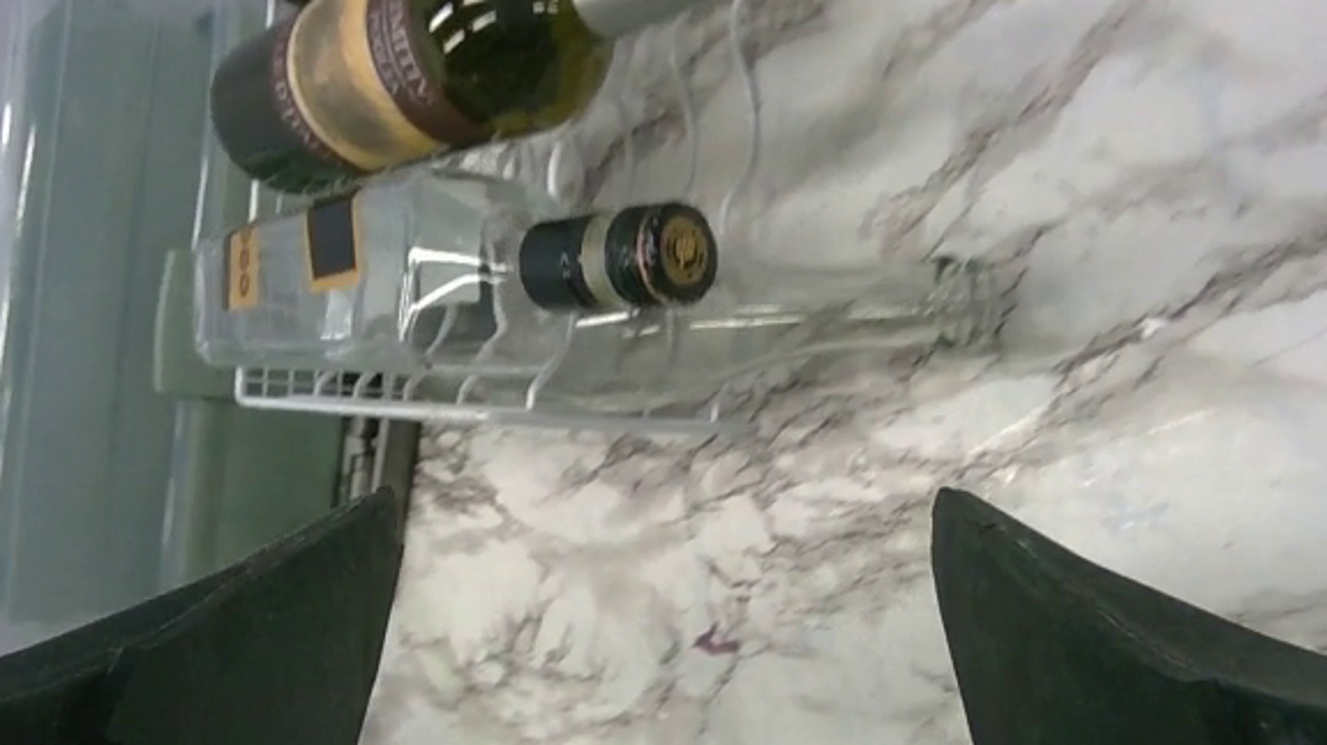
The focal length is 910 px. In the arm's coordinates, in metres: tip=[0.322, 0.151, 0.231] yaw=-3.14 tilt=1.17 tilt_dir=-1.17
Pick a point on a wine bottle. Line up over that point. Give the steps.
Wine bottle: pixel (471, 40)
Going straight down, the gripper lands at: (1114, 518)
Gap right in the image ~ -0.130 m
Gap up in the image ~ 0.156 m
Image right, in the arm's axes = (cos(yaw), sin(yaw)) = (cos(-3.14), sin(-3.14)) = (-1.000, -0.002)
Image up, in the arm's axes = (-sin(yaw), cos(yaw)) = (0.002, -1.000)
Move = gap right * image right + gap up * image up = -0.130 * (-1.000, -0.002) + 0.156 * (0.002, -1.000) = (0.130, -0.156) m
Target = tip + move = (0.322, 0.151) + (0.130, -0.156) = (0.452, -0.005) m
Length of the move = sqrt(0.130**2 + (-0.156)**2) = 0.203 m
Lined up before moving (within 0.02 m)? 0.203 >= 0.02, so no
